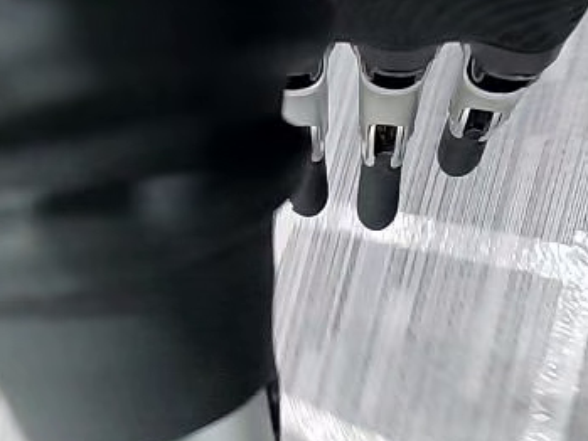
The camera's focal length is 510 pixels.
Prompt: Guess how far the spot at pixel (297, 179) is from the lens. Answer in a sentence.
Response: Relative to the camera, the spot at pixel (297, 179) sits at a depth of 0.062 m.

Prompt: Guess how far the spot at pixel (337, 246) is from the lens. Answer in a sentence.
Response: Relative to the camera, the spot at pixel (337, 246) sits at a depth of 0.645 m.

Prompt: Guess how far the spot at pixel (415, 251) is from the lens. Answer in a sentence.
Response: Relative to the camera, the spot at pixel (415, 251) sits at a depth of 0.589 m.

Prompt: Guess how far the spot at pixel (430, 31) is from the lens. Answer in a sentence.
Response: Relative to the camera, the spot at pixel (430, 31) sits at a depth of 0.086 m.

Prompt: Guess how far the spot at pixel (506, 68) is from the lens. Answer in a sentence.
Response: Relative to the camera, the spot at pixel (506, 68) sits at a depth of 0.117 m.

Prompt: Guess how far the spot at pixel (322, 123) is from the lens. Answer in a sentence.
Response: Relative to the camera, the spot at pixel (322, 123) sits at a depth of 0.150 m.

